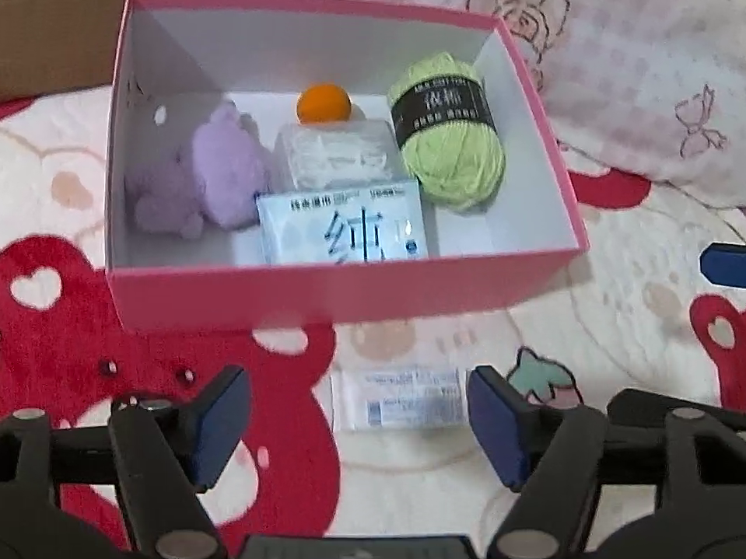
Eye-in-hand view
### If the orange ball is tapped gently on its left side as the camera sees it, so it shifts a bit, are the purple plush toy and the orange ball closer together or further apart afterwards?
Further apart

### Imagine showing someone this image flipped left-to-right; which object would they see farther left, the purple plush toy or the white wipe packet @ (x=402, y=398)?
The white wipe packet

